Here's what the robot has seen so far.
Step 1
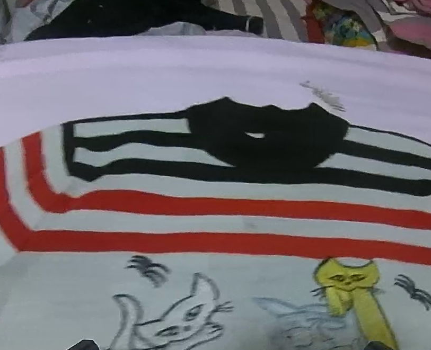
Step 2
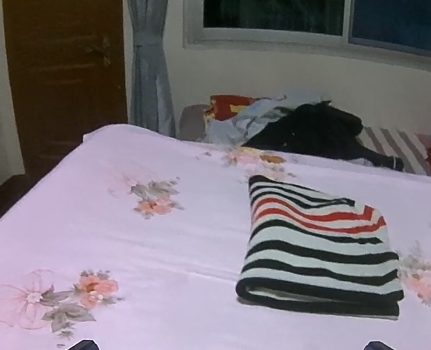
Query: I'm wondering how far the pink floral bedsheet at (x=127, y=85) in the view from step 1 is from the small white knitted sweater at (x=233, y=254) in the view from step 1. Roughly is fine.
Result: ~26 centimetres
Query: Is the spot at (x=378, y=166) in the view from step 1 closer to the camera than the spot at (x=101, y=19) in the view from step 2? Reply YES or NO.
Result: YES
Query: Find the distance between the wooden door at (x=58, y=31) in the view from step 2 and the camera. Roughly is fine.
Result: ~214 centimetres
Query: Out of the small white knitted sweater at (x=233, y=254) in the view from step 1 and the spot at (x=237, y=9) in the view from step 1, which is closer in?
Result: the small white knitted sweater at (x=233, y=254) in the view from step 1
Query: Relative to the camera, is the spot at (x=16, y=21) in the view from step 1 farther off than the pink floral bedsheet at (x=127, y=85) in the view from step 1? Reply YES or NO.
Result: YES
